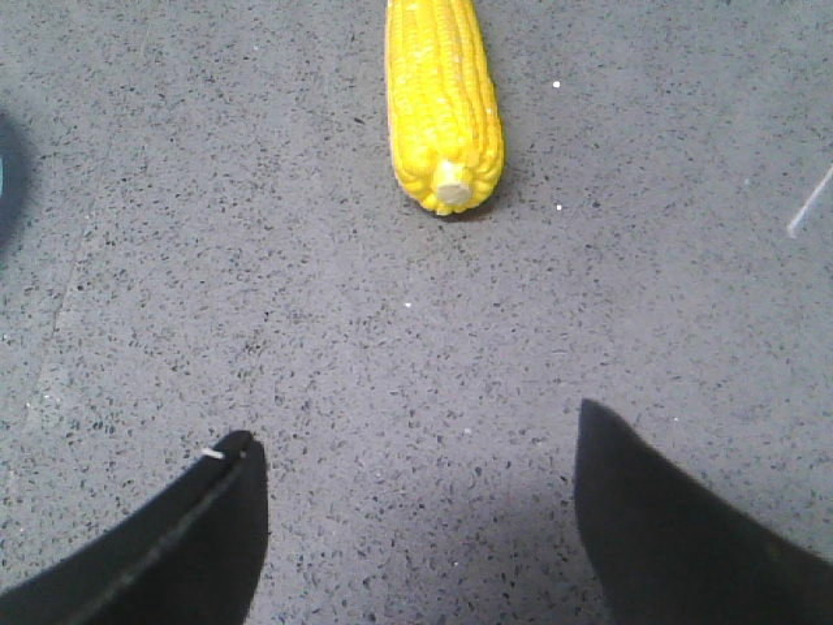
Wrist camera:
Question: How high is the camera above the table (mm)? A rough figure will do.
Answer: 239 mm

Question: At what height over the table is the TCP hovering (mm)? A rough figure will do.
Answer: 122 mm

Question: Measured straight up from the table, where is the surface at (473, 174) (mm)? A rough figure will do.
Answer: 30 mm

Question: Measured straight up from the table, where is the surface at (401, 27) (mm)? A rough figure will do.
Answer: 41 mm

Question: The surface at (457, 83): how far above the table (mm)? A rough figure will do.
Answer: 46 mm

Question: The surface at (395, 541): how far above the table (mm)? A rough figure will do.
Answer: 0 mm

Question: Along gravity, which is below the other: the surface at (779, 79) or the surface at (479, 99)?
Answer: the surface at (779, 79)

